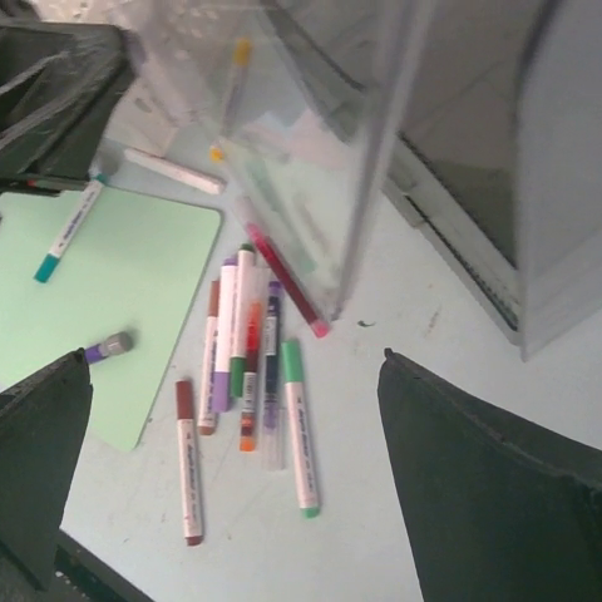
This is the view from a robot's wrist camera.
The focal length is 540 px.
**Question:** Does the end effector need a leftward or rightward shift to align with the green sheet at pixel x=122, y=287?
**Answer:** left

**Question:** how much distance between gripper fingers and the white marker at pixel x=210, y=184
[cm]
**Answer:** 34.4

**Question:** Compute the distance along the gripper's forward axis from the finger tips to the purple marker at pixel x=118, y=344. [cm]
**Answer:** 18.2

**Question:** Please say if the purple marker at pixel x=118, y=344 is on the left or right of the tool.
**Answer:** left

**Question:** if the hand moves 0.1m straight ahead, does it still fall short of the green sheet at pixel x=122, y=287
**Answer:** yes

